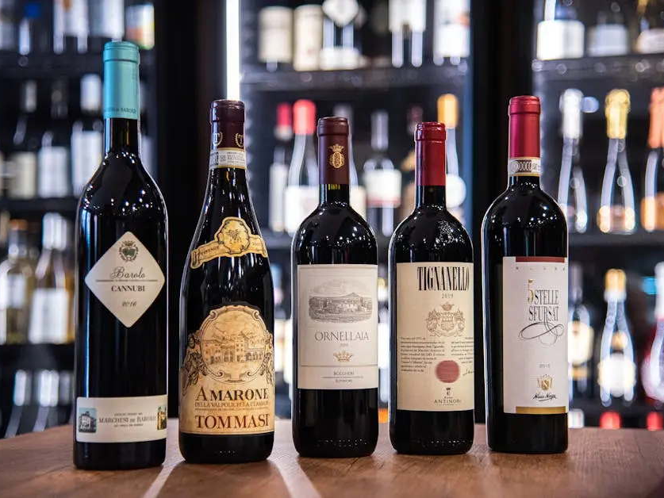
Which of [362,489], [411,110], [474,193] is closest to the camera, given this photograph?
[362,489]

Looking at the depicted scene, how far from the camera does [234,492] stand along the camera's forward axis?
2.09ft

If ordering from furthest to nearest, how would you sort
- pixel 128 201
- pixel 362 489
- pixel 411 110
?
pixel 411 110 → pixel 128 201 → pixel 362 489

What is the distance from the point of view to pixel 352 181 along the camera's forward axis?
7.57ft

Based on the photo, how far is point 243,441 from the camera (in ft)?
2.54

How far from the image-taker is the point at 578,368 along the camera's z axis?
85.9 inches

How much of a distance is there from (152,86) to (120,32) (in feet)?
0.94

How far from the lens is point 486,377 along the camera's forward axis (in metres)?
0.87

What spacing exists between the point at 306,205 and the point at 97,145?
1.82 feet

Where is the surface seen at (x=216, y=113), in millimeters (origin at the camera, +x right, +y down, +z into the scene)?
(-101, -118, 800)

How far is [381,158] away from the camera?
2331mm

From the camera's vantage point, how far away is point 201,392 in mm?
776

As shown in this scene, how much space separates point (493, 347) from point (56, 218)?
171cm

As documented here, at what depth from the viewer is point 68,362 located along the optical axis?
2239mm

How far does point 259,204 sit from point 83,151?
46 centimetres

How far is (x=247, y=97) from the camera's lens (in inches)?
87.1

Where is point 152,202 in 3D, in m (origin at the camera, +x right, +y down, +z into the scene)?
(-0.15, -0.04, 0.77)

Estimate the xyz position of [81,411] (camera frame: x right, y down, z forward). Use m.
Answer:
(-0.20, 0.13, 0.75)

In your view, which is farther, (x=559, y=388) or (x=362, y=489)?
(x=559, y=388)

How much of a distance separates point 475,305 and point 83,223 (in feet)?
4.82

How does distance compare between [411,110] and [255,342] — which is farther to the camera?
[411,110]

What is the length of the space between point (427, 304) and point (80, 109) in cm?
178

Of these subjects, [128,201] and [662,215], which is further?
[662,215]
